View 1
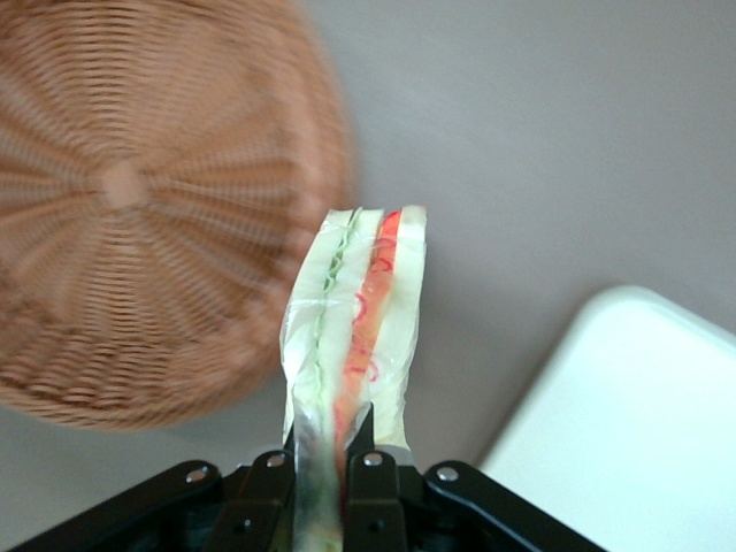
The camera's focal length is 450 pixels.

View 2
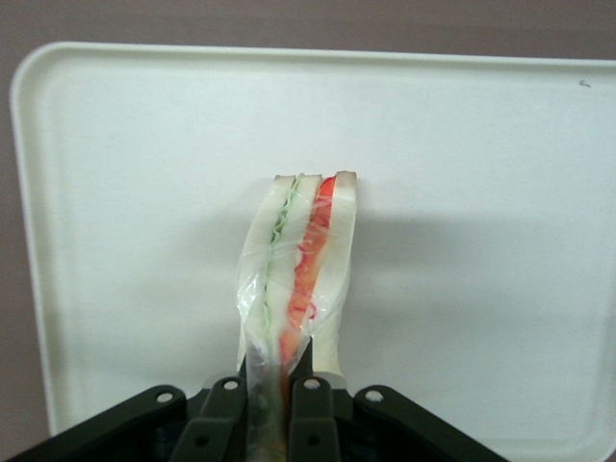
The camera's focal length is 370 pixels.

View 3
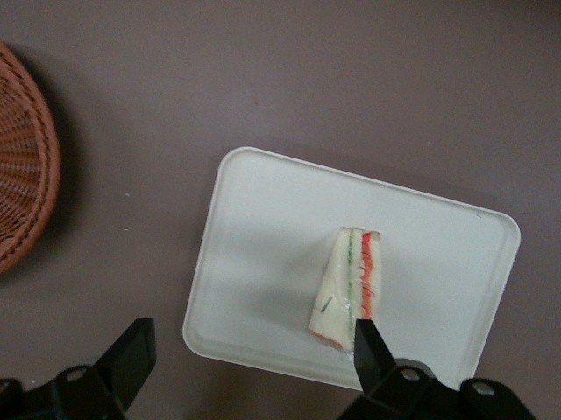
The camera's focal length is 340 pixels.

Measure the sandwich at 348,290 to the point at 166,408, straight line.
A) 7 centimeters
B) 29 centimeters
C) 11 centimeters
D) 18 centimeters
B)
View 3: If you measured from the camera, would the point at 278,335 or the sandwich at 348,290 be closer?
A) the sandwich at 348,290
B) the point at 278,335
A)
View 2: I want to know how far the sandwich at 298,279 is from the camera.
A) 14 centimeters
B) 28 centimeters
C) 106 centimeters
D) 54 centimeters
A)
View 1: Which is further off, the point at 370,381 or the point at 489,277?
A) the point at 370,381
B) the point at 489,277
B)
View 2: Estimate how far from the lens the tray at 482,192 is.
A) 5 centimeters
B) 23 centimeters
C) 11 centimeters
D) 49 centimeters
B)
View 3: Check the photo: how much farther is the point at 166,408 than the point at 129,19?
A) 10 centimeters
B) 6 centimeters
B)
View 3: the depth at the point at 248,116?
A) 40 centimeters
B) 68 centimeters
A)
